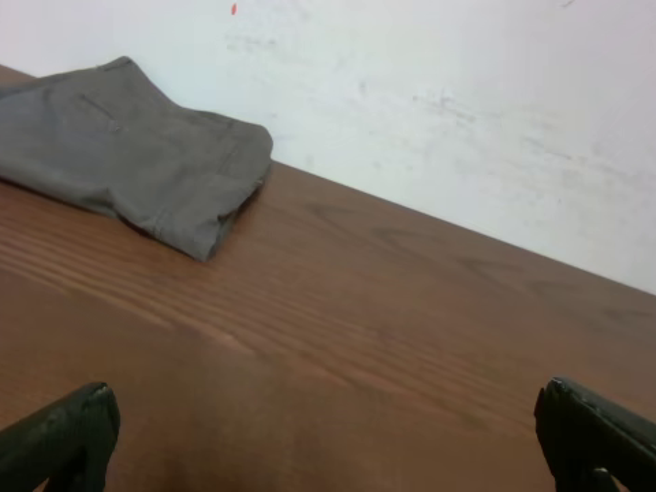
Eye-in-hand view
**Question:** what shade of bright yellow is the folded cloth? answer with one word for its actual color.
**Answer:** grey

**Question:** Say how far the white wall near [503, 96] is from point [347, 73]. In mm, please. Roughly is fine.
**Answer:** about 190 mm

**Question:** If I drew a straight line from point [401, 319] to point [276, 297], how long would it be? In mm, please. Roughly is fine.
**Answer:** about 117 mm

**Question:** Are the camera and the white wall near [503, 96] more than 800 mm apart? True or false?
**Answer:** false

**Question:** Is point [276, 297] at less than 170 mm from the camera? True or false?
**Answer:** false

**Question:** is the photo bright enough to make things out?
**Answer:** yes, it's lit well enough to see everything clearly.

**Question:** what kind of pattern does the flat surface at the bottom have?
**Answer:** it has a wood grain pattern with darker and lighter streaks.

